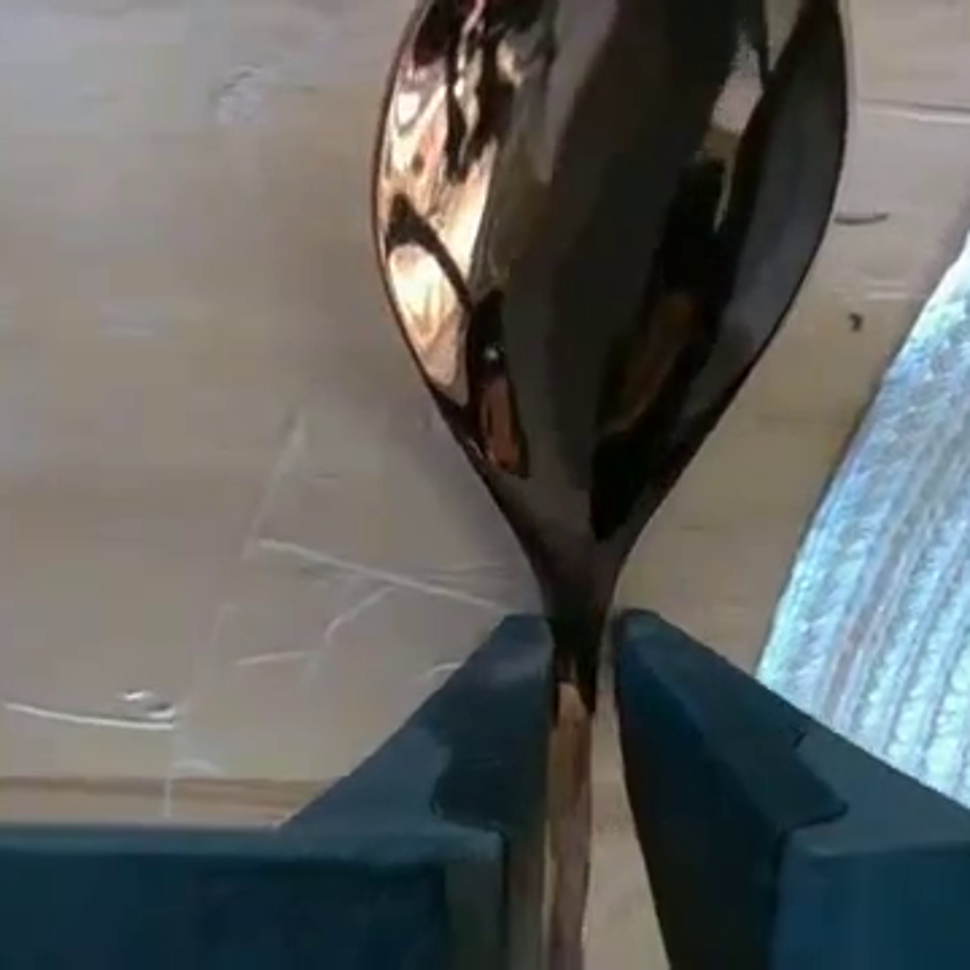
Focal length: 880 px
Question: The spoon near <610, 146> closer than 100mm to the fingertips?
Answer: Yes

